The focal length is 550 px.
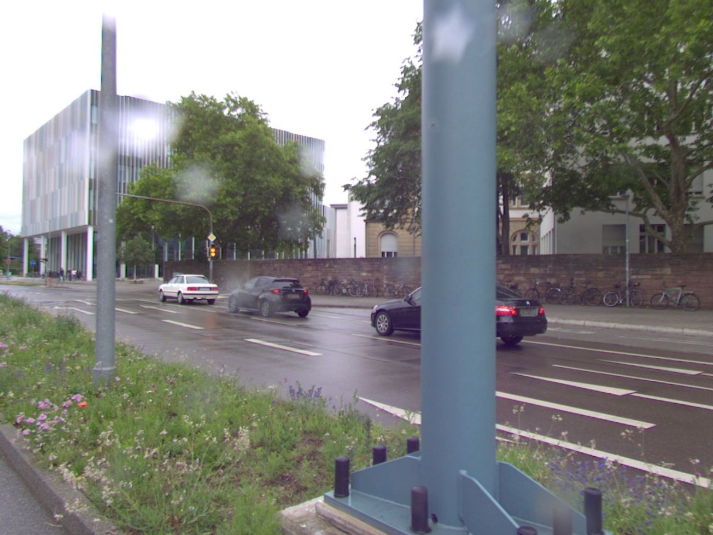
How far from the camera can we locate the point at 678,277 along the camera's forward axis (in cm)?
2138

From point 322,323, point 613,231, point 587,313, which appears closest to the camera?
point 322,323

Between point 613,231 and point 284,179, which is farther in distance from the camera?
point 284,179

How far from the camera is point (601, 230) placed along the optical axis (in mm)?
31553

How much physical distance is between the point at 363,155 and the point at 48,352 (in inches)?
841

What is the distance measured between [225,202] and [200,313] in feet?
47.2

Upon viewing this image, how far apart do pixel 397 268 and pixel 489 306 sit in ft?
61.9

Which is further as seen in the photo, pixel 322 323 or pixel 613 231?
pixel 613 231

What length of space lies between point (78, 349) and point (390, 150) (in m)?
18.7

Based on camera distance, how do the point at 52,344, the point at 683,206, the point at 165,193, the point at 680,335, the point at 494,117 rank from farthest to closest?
the point at 165,193 > the point at 683,206 > the point at 680,335 > the point at 52,344 > the point at 494,117

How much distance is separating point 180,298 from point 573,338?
1787cm

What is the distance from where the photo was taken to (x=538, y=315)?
11.9 meters

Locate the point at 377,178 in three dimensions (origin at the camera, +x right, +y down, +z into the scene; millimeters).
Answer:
(990, -4189, 26307)

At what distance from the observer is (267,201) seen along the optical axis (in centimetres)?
4196

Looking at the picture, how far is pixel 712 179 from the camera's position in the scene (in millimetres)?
30102

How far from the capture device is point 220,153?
42.6 meters

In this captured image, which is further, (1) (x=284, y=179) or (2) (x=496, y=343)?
(1) (x=284, y=179)

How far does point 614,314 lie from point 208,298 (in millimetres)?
17616

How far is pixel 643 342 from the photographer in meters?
13.9

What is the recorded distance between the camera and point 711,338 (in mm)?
14600

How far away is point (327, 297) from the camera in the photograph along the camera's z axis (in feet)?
108

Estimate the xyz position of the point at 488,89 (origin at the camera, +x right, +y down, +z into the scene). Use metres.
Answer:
(0.53, -0.70, 2.17)

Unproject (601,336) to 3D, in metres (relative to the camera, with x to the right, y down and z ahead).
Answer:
(6.89, 1.89, 15.19)
